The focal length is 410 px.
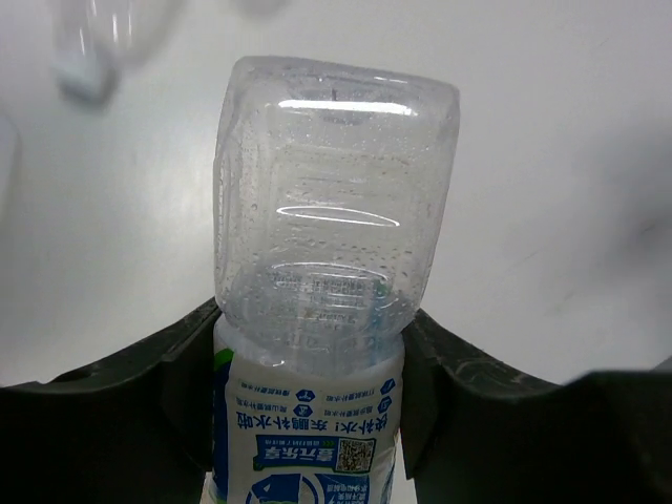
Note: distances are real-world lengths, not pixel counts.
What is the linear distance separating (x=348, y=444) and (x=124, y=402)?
0.192 feet

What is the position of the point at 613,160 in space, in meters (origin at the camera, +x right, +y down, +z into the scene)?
(0.264, -0.089, 0.377)

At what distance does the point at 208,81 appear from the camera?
11.37 inches

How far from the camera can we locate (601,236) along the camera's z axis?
14.70 inches

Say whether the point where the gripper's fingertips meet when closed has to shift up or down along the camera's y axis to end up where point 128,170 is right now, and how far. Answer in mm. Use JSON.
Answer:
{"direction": "up", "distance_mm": 74}

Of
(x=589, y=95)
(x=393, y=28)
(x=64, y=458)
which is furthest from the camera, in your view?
(x=589, y=95)

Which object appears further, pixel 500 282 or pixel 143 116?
pixel 500 282

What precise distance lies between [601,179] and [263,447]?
39.8 cm

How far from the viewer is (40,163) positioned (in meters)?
0.262

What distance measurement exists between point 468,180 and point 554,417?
320mm

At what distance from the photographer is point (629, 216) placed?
38.1 centimetres

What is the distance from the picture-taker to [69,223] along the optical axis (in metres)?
0.267

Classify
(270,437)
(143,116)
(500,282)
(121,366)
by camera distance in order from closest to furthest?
(121,366) → (270,437) → (143,116) → (500,282)

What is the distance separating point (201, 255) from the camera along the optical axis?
287 mm

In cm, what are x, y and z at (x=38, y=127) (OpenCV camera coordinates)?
(-18.6, -8.3, 26.2)

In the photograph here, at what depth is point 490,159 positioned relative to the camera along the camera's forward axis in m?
0.346

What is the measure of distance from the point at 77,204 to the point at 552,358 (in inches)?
15.49

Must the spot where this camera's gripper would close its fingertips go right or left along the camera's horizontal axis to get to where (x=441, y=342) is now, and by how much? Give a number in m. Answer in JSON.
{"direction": "right", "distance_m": 0.032}

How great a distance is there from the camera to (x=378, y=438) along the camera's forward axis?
0.106 meters

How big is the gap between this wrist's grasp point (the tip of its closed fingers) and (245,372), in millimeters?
53

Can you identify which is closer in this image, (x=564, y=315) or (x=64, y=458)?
(x=64, y=458)

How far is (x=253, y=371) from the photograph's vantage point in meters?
0.099

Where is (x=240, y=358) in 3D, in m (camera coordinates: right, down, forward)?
(-0.021, 0.025, 0.101)

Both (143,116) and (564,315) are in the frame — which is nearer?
(143,116)

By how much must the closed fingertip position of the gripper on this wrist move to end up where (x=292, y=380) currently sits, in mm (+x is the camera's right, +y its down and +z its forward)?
(-3, 13, -52)

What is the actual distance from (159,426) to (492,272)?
318mm

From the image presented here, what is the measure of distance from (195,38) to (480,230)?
262 millimetres
